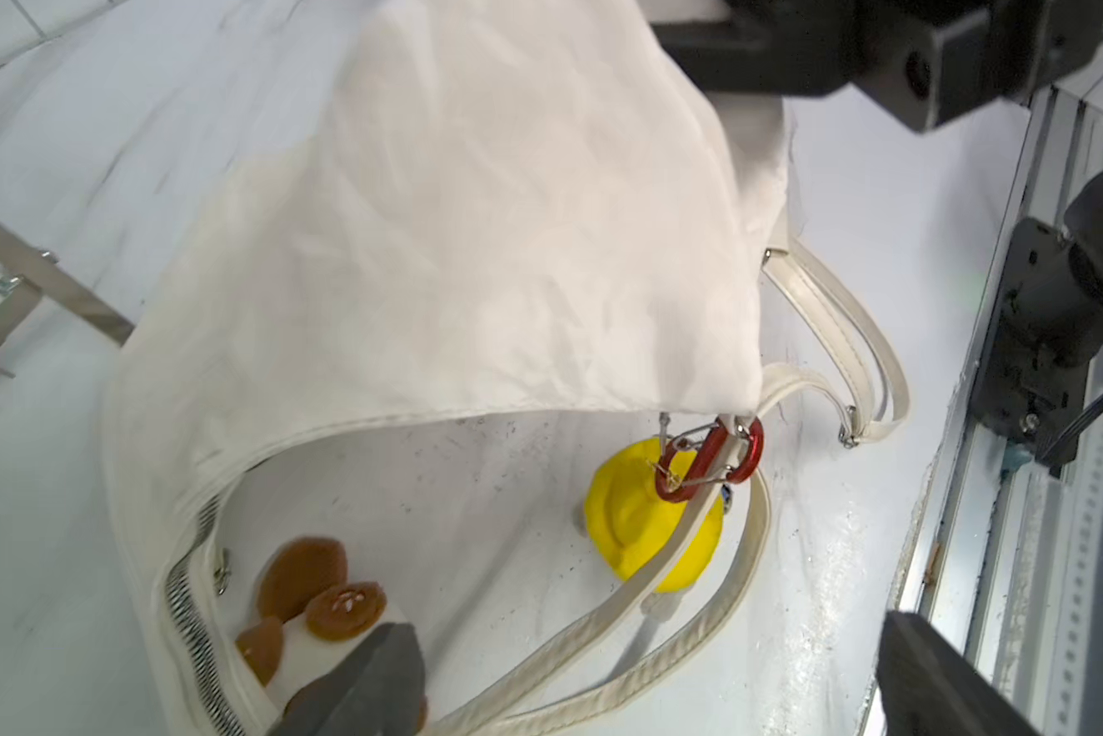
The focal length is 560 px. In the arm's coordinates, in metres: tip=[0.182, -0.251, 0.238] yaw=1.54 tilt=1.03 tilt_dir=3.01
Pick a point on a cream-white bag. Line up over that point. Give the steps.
Cream-white bag: at (501, 249)
Going straight down, the gripper lands at: (560, 673)
Error right in the image: about -0.027 m
Error up in the image: about 0.060 m
Image right, in the arm's axes = (cos(yaw), sin(yaw)) = (cos(1.54), sin(1.54)) = (0.031, 1.000)
Image up, in the arm's axes = (-sin(yaw), cos(yaw)) = (-1.000, 0.031)
Move = error right * image right + error up * image up = -0.027 * (0.031, 1.000) + 0.060 * (-1.000, 0.031) = (-0.061, -0.025) m
Goal = tip + move = (0.182, -0.251) + (-0.061, -0.025) = (0.121, -0.276) m
Distance to move = sqrt((-0.061)^2 + (-0.025)^2) = 0.066 m
Lined up before the move (within 0.02 m)? 0.066 >= 0.02, so no
